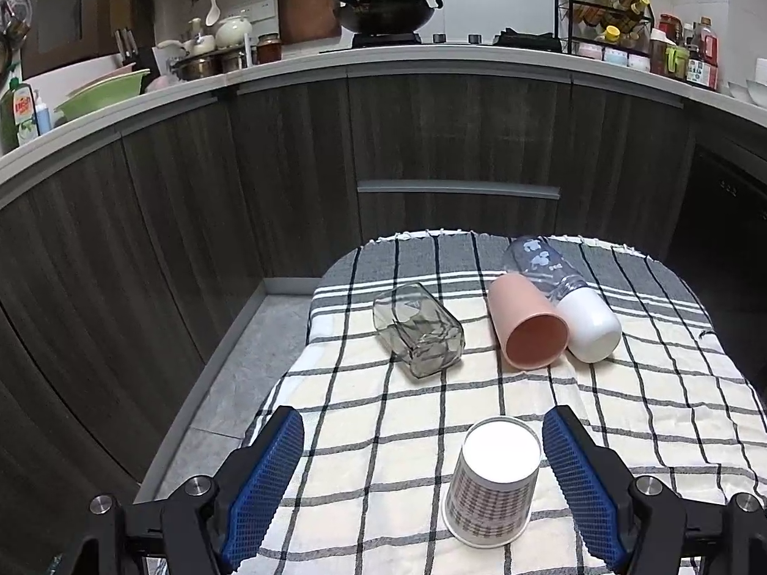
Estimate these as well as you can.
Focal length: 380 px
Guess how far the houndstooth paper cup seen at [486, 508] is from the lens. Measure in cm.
21.6 cm
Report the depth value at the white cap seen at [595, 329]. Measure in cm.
37.0 cm
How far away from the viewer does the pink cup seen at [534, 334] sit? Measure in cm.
40.6 cm
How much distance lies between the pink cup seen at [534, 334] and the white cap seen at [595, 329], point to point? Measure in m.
0.070 m
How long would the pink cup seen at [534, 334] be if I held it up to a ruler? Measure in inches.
4.6 in
